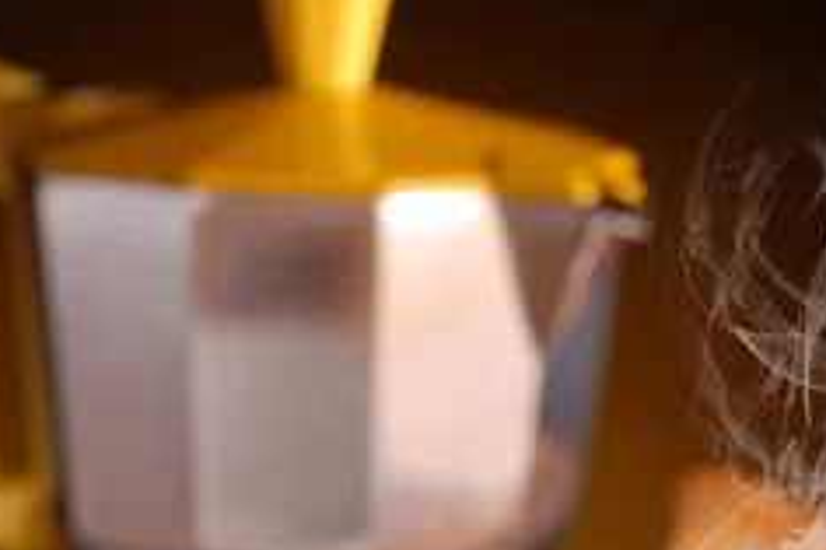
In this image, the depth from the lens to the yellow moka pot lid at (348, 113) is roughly 94.3 centimeters.
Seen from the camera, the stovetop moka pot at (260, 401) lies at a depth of 92.9 centimeters.
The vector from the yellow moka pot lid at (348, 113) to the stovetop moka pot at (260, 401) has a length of 5.9 centimeters.
